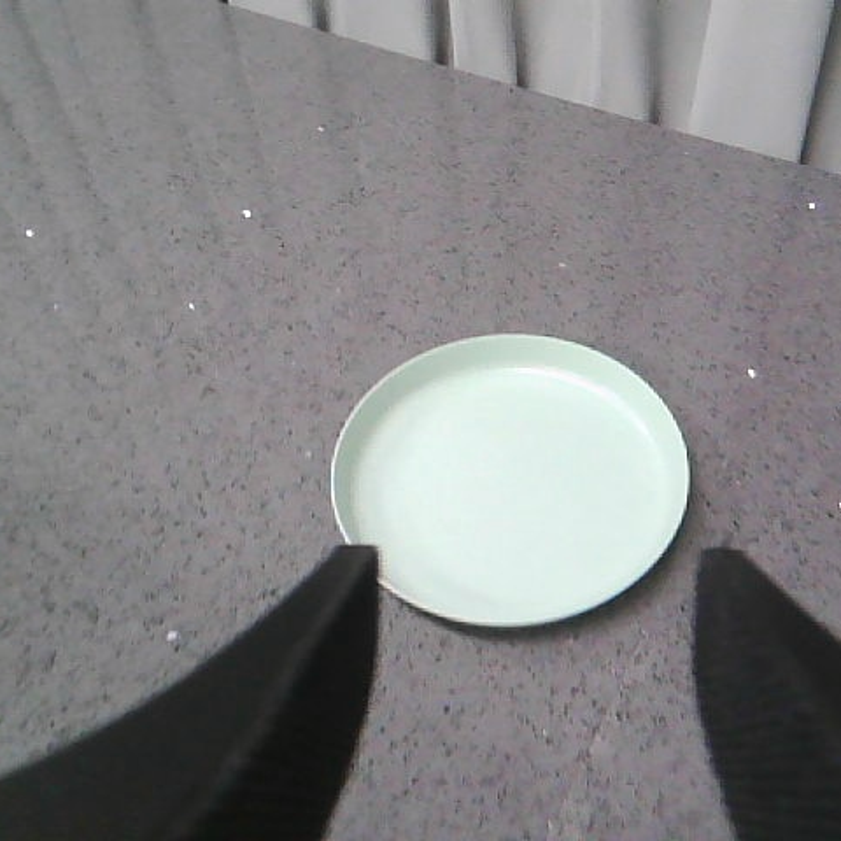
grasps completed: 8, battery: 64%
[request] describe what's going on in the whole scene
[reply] a round, pale mint plate with nothing on it rests on a grey speckled surface. two dark gripper fingers reach in from the bottom corners, and pale folded fabric that looks like a curtain hangs along the top edge.
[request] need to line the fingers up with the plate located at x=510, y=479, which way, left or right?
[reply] left
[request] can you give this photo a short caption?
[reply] an empty pale green plate sits on a speckled grey surface.
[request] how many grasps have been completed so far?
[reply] 8 grasps have been completed so far.
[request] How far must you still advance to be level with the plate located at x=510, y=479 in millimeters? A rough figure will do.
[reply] roughly 313mm
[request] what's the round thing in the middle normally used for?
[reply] serving or holding food
